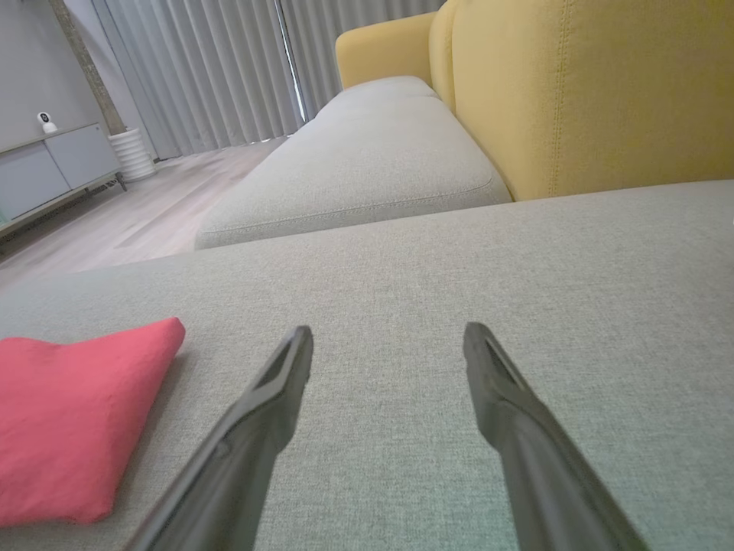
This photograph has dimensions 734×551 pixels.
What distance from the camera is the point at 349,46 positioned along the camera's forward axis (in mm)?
2529

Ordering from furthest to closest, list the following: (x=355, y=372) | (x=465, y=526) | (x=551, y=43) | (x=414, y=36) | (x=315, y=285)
(x=414, y=36), (x=551, y=43), (x=315, y=285), (x=355, y=372), (x=465, y=526)

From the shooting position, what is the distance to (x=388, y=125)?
958 mm

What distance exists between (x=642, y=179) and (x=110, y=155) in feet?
10.907

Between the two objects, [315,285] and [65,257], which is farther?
[65,257]

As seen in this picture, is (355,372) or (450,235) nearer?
(355,372)

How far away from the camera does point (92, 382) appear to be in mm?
207

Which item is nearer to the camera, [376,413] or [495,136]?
[376,413]

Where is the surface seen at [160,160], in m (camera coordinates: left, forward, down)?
(2.054, 3.908, -1.138)

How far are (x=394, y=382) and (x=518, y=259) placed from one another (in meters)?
0.145

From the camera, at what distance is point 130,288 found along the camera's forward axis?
392mm

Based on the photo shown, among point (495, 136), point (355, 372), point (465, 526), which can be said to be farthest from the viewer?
point (495, 136)

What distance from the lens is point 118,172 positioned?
9.688ft

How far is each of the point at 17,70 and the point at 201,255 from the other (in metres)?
3.286

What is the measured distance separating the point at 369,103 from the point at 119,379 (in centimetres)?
143.5

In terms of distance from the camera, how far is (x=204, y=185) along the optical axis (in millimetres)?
2553

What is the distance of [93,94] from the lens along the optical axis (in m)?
2.965

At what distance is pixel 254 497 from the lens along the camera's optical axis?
0.068 meters

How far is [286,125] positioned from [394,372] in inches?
150.12

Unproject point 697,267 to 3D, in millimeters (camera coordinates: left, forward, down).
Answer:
(-216, 234, -6)

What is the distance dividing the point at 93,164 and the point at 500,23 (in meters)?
2.942

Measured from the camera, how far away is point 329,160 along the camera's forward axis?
2.474 feet

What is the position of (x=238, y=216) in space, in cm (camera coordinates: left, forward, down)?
(21.7, 65.7, -9.9)
